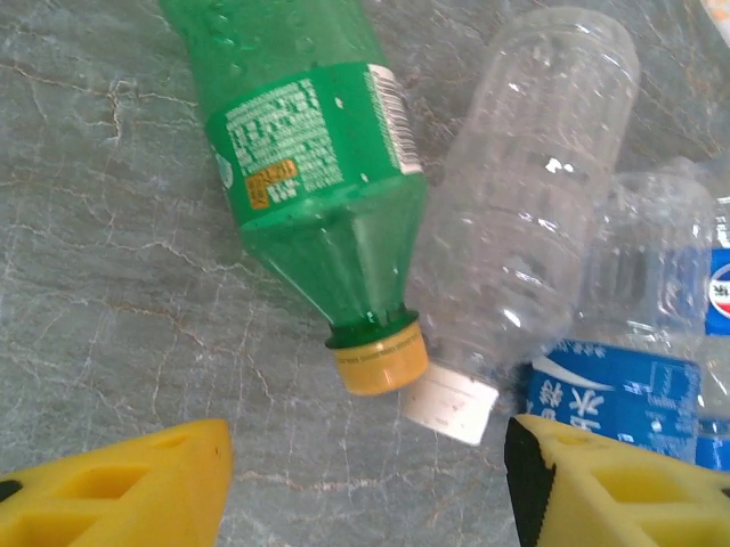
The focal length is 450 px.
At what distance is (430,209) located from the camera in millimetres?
172

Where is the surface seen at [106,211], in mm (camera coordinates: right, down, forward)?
(-83, -21, 147)

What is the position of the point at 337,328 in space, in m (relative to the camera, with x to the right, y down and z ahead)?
(-0.007, 0.017, 0.141)

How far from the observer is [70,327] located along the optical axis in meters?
0.141

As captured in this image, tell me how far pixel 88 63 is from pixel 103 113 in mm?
17

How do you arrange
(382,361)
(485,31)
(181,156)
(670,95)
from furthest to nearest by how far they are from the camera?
(670,95) > (485,31) > (181,156) > (382,361)

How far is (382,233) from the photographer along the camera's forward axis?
0.128 meters

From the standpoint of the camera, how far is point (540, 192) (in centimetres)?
15.2

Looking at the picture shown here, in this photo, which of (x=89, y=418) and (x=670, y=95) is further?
(x=670, y=95)

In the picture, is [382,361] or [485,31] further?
[485,31]

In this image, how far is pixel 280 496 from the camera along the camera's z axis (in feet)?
0.548

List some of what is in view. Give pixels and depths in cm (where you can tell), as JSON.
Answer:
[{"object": "blue-label bottle", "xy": [633, 388], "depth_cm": 16.7}, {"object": "clear bottle", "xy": [530, 217]}, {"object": "green bottle", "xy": [314, 148], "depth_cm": 11.5}]

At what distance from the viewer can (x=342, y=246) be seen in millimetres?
126

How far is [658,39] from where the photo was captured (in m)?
0.274

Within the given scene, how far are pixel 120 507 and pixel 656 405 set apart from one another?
178mm

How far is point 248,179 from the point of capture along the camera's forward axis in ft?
0.395

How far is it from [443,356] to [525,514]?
7.4cm

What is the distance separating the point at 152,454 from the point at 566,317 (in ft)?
0.452
